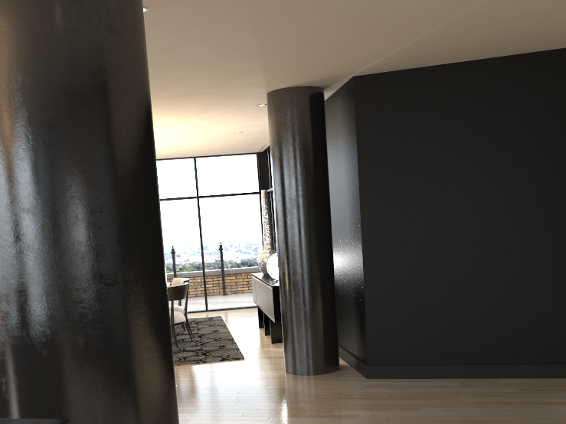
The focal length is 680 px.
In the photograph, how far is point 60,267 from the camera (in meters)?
2.72

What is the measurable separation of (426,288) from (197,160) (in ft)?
22.0

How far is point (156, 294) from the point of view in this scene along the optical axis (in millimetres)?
3024

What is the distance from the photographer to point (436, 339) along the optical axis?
19.9ft

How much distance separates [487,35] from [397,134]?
1197mm

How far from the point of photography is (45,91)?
2739 millimetres

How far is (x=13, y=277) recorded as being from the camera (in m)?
2.68

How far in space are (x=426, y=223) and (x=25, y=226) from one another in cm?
411

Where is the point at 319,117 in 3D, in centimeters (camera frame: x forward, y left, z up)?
(659, -34, 88)

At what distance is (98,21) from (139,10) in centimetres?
29

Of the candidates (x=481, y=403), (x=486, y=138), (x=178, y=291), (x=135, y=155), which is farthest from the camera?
(x=178, y=291)

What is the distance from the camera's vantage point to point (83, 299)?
2.75 m

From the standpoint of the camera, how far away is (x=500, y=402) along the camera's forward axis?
5.17 meters

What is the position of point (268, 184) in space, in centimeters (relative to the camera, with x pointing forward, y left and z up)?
(1185, 26, 47)

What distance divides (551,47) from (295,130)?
87.1 inches

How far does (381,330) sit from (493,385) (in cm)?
107

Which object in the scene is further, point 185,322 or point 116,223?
point 185,322

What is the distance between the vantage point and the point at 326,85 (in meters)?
6.57

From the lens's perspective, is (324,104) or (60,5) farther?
(324,104)

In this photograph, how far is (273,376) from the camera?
21.3 feet

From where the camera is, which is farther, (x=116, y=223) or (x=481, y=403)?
(x=481, y=403)

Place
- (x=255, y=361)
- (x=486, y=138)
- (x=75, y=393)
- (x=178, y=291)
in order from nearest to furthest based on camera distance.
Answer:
(x=75, y=393)
(x=486, y=138)
(x=255, y=361)
(x=178, y=291)

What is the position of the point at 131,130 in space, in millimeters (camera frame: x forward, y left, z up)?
(2969, 657, 350)
